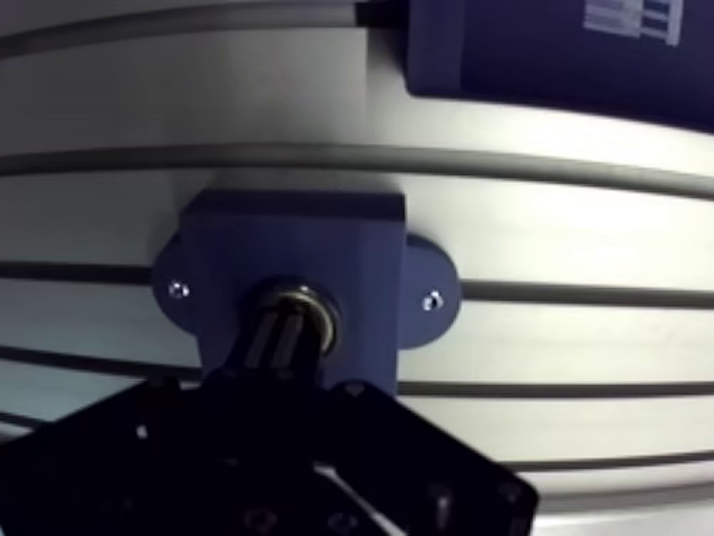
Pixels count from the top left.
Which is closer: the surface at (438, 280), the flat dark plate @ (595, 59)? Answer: flat dark plate @ (595, 59)
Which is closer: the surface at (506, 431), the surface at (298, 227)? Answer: surface at (298, 227)
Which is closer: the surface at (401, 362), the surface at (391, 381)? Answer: surface at (391, 381)
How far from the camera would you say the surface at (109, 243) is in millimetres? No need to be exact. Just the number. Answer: 208
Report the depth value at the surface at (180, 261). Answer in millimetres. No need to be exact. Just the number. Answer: 201
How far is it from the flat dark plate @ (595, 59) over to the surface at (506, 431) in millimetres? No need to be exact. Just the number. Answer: 167
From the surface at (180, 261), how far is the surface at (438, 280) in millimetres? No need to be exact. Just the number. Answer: 97
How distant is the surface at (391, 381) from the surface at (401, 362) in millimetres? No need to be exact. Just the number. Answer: 31
